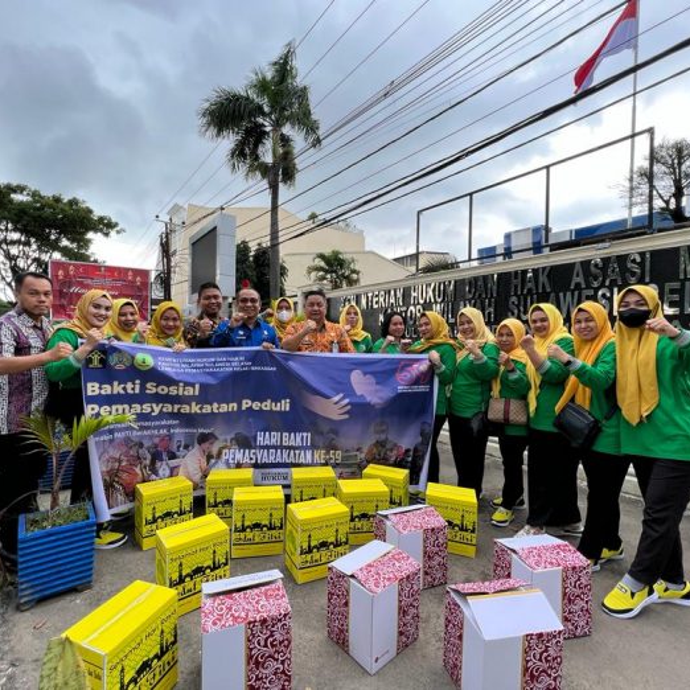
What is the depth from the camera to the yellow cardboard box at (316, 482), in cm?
308.8
